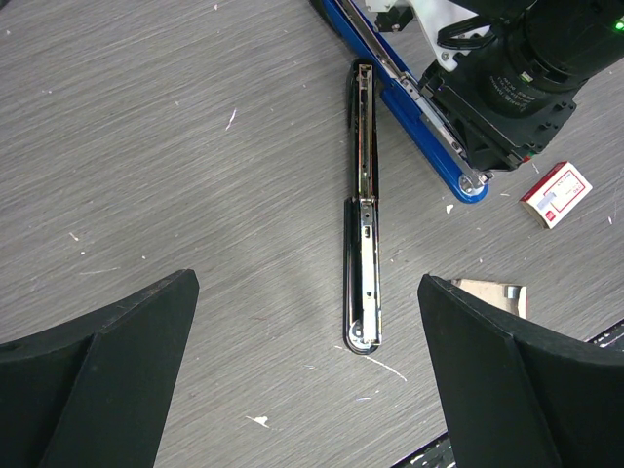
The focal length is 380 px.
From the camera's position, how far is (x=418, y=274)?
0.386m

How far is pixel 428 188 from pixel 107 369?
36.3 centimetres

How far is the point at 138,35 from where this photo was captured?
384 mm

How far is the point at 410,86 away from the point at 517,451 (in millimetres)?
358

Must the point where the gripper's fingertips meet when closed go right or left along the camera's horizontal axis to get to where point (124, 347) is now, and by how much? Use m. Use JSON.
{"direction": "left", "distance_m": 0.044}

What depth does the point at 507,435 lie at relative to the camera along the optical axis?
0.082 meters

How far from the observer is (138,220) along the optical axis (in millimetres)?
363

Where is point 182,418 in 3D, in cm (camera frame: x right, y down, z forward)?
(-11.9, 16.8, 34.8)

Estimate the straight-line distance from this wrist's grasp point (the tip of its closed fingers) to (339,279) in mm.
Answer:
231

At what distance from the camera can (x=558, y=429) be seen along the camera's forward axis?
67 mm

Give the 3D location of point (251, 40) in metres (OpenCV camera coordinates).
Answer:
(-0.064, -0.203, 0.396)

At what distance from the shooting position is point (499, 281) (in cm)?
39.4

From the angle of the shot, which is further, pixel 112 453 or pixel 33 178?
pixel 33 178

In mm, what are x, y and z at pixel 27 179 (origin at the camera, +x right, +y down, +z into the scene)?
(-269, -53, 357)

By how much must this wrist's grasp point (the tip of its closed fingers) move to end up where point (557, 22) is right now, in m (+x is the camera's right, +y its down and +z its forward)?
(0.126, -0.124, 0.042)

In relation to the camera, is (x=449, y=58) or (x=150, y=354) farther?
(x=449, y=58)

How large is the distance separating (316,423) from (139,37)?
42.0 cm

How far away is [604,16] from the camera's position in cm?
17.3

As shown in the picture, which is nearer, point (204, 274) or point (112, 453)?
point (112, 453)

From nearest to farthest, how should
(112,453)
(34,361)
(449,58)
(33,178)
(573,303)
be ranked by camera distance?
(34,361) → (112,453) → (449,58) → (33,178) → (573,303)

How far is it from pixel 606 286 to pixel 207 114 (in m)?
0.458

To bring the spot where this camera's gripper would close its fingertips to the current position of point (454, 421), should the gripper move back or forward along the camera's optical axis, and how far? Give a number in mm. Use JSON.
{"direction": "back", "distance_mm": 37}

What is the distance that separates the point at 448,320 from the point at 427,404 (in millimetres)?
299

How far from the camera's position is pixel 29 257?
0.349 metres

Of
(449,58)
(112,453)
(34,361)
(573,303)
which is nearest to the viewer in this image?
(34,361)

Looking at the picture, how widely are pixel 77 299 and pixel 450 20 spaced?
0.384 m

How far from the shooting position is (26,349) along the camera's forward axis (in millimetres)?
71
